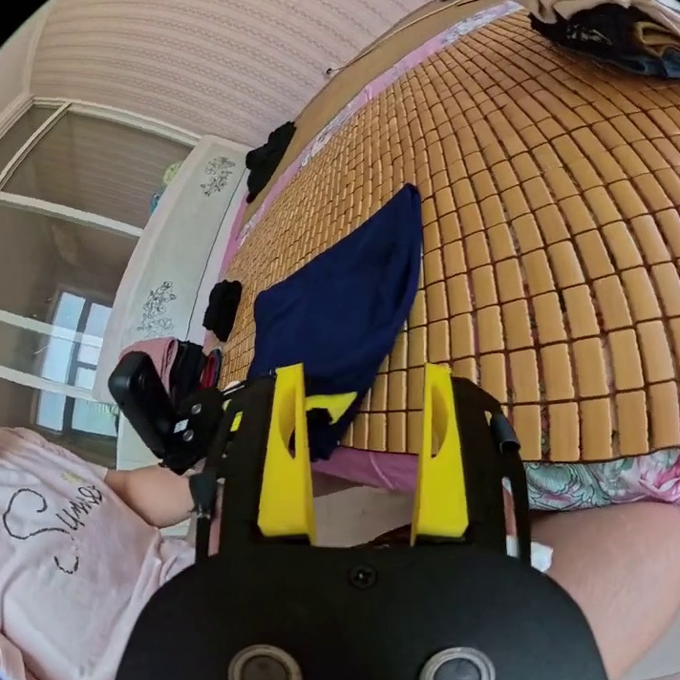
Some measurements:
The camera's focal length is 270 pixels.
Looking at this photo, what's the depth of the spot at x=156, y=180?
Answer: 143.6 cm.
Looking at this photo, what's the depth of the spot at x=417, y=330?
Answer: 24.1 cm.
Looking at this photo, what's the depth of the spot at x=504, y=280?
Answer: 18.3 cm.
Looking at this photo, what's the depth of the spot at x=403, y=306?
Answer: 25.4 cm.
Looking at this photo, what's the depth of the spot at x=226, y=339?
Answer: 85.5 cm.
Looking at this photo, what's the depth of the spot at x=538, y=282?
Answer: 16.0 cm.
